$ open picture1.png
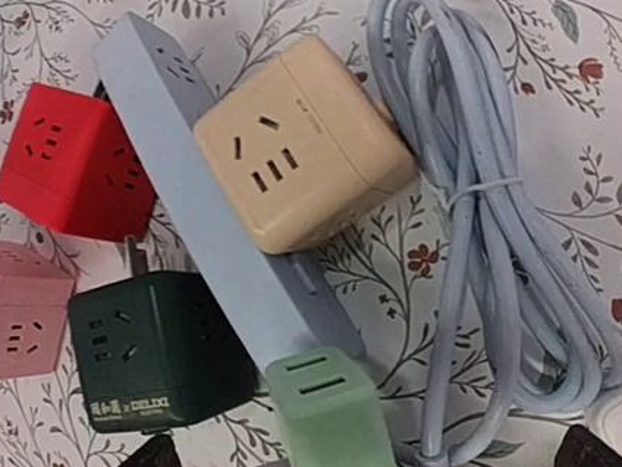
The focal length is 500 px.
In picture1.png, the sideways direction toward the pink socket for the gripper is left.
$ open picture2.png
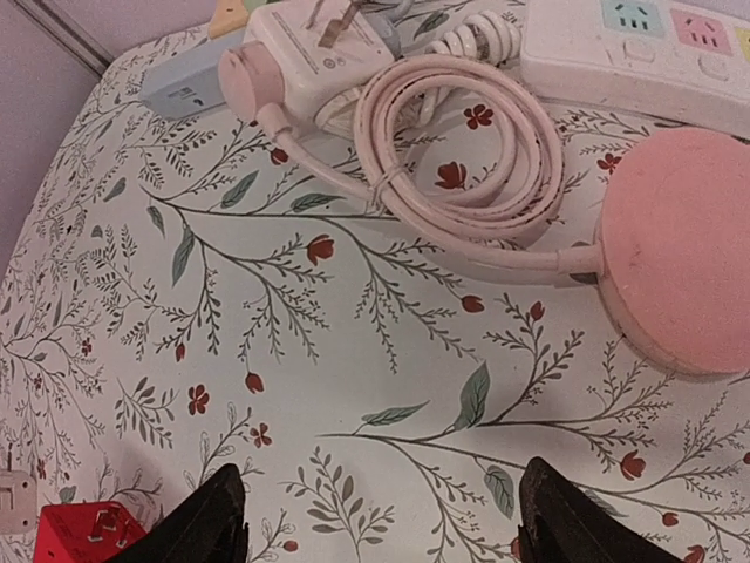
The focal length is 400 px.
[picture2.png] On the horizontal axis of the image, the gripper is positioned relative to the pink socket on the left.
